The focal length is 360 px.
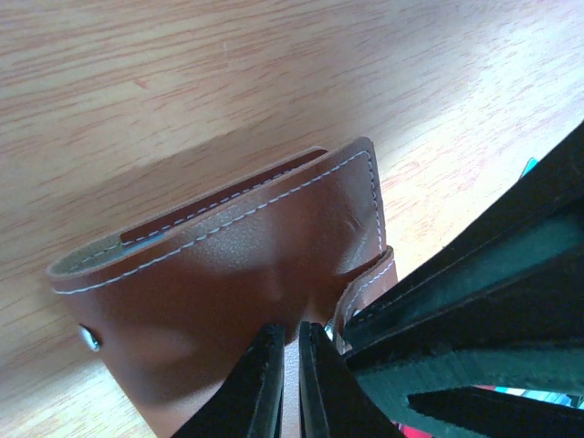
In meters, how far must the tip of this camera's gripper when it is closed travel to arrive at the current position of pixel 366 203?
0.04

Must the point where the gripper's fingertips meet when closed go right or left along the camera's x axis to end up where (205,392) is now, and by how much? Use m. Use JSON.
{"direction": "left", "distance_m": 0.021}

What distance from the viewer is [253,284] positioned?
0.09 metres

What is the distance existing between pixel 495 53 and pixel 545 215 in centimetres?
9.4

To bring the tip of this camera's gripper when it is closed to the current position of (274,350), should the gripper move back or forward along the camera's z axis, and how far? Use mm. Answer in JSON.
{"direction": "back", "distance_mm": 17}

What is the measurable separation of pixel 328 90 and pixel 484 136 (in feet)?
0.27

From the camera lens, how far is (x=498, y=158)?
0.502ft

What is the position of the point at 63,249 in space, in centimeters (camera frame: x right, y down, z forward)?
(-4.7, 0.7, 7.4)

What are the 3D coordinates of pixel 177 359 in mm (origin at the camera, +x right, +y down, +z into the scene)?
(-26, 33, 81)

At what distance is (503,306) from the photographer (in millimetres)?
54

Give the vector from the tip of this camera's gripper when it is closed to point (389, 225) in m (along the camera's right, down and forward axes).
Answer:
(0.035, -0.030, 0.033)

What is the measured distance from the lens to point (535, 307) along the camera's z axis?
1.93 inches

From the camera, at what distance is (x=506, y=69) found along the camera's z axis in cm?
13.6

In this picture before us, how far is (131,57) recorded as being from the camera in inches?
2.72

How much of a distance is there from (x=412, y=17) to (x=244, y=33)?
55mm

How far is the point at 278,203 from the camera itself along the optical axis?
83 mm

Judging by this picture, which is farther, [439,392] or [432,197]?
[432,197]

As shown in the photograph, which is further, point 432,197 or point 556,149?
point 432,197

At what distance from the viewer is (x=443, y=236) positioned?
0.494 feet

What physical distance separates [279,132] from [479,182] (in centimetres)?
10.3

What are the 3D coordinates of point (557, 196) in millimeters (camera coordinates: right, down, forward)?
(46, -3, 61)

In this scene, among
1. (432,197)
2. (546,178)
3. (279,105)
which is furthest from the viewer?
(432,197)

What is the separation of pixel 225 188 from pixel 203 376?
4.6 cm

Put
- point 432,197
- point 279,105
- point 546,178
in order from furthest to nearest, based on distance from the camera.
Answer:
1. point 432,197
2. point 279,105
3. point 546,178

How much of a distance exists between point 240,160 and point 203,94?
0.059 ft

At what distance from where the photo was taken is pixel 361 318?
0.294 feet

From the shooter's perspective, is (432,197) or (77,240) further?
(432,197)
